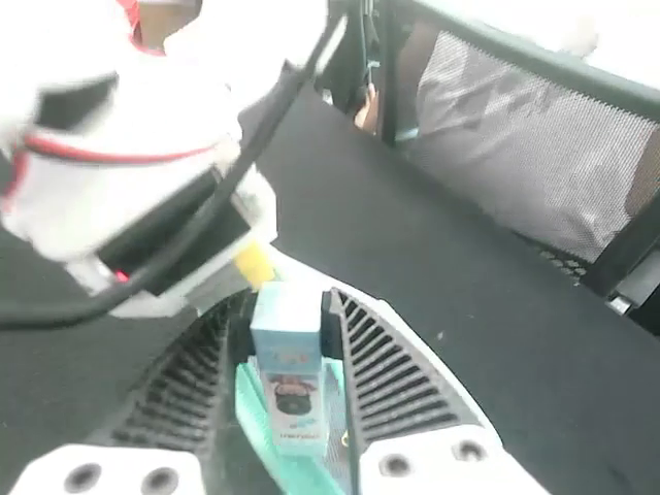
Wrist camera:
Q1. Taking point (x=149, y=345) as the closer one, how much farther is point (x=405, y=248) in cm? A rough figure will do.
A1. About 12 cm.

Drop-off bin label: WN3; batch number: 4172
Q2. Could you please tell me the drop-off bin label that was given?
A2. Bin WN3

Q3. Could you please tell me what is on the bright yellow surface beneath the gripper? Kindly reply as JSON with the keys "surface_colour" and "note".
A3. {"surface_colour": "dark grey or black", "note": "The surface is not bright yellow; a white and teal item lies on it beneath the gripper."}

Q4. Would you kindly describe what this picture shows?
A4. A gripper with dark ribbed fingers is around a small box above a dark surface, with a white robotic device and cable on the left and a mesh-backed chair in the background.

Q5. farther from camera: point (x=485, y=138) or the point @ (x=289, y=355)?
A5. Point (x=485, y=138).

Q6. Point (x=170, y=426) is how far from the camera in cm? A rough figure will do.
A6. About 8 cm.

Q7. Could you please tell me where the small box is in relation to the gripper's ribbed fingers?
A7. The small box is between the gripper's two ribbed fingers.

